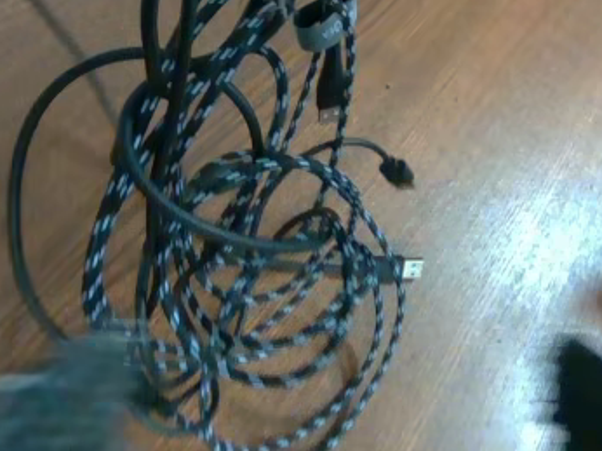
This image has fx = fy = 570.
Q: Range to the small plug at (399, 175)? Roughly is fine.
A: The depth is 37 centimetres.
Q: Q: lateral offset of the small plug at (399, 175) from the end effector's fingertips. Roughly is fine.
A: 3 centimetres right or so.
